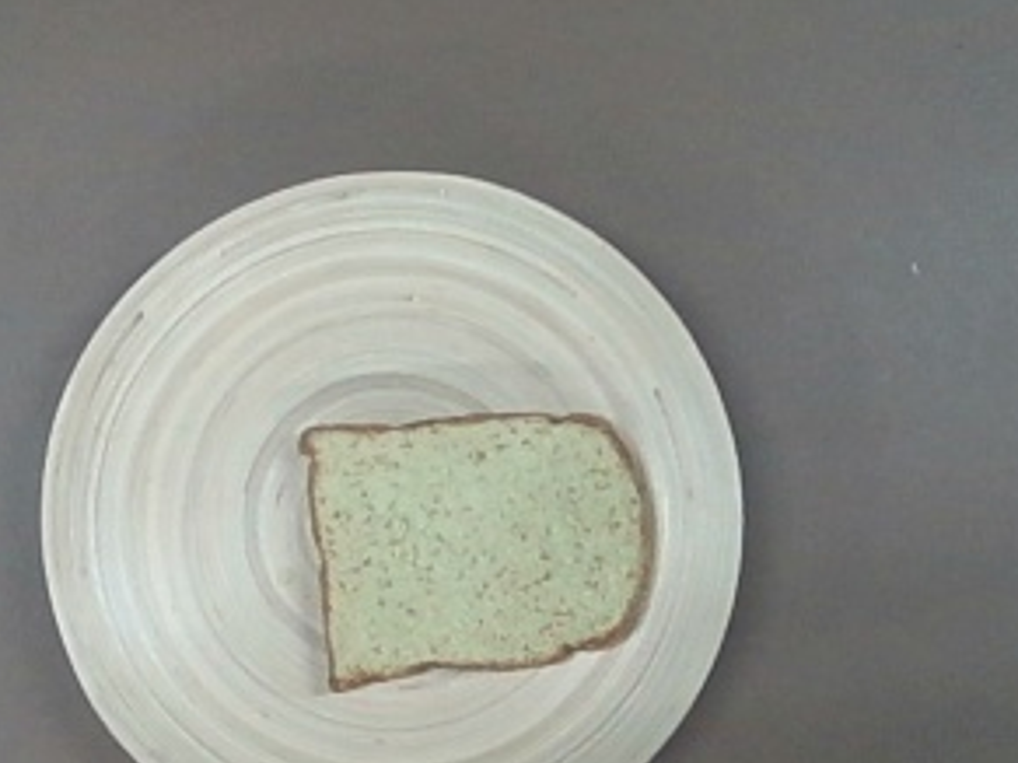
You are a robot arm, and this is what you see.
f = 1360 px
Question: From which side should air be blown at the plate at column 351, row 295 to move it toward the photo's middle, left or right?
Answer: left

Question: Which side, left or right, should the arm veer to deliberately nudge the plate at column 351, row 295?
Answer: left

